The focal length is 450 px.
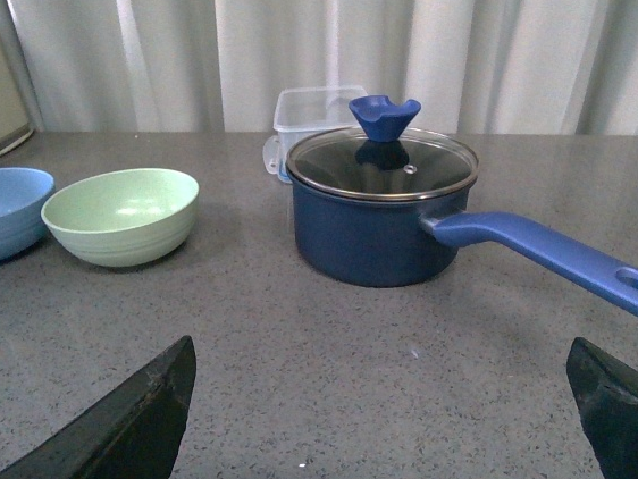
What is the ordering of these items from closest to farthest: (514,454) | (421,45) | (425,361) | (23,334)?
(514,454)
(425,361)
(23,334)
(421,45)

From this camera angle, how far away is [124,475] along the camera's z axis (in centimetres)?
7.3

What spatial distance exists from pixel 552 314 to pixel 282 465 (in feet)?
0.79

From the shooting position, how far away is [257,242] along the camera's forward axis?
458mm

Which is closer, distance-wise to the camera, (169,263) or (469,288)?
(469,288)

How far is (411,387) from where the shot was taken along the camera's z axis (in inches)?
11.58

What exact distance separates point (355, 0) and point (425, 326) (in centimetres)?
53.1

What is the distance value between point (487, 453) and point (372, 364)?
0.301 feet

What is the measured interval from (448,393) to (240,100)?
1.987 ft

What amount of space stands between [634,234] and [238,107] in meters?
0.59

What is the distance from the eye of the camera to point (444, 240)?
0.34 metres

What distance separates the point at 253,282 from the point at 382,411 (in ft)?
0.56

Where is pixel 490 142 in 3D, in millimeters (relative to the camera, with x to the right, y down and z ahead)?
(276, -156, 716)

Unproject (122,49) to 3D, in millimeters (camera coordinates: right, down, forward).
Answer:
(-309, -299, 722)

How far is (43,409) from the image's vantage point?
0.29m

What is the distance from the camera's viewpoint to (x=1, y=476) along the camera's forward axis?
0.205 feet

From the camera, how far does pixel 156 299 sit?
38.3cm

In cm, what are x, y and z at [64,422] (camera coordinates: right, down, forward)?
(-15.6, 11.3, 27.9)

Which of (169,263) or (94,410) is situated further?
(169,263)

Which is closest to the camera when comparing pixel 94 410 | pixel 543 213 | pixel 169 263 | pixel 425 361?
pixel 94 410

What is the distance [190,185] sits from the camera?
1.484ft

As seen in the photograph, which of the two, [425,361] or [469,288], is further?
[469,288]

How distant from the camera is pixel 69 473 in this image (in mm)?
62
